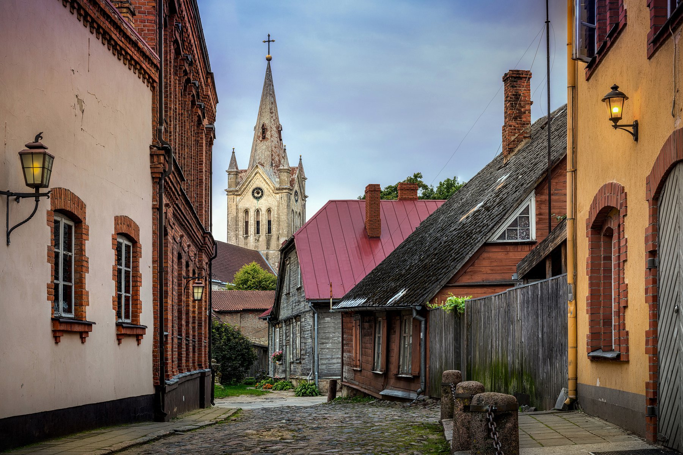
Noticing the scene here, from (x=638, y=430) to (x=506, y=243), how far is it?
10.2 metres

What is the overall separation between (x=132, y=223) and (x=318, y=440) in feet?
15.6

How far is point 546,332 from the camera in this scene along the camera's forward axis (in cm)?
1077

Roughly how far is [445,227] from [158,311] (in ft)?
36.2

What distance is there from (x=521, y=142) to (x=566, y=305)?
1431 cm

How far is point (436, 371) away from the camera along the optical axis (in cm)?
1680

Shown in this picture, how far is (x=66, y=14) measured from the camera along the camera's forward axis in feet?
31.7

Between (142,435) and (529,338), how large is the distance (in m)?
5.62

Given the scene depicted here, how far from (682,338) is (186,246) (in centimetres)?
1402

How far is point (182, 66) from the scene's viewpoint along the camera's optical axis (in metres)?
18.6

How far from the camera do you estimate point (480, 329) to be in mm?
14055

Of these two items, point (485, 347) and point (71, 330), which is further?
point (485, 347)

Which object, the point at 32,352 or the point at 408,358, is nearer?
the point at 32,352

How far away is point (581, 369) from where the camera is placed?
9.61 metres

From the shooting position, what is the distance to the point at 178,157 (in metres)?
18.0

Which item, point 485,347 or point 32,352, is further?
point 485,347

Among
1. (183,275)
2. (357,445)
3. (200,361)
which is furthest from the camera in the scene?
(200,361)

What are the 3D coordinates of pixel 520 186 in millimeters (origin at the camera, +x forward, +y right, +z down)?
(17812, 4097, -936)

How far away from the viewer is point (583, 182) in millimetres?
10070

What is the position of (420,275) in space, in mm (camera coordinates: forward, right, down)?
(19469, 1984, 1194)

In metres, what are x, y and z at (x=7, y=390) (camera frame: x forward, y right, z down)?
(7.67, -3.30, 1.61)

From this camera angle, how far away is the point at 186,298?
62.8 feet

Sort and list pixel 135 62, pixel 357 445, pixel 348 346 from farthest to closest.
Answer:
pixel 348 346
pixel 135 62
pixel 357 445
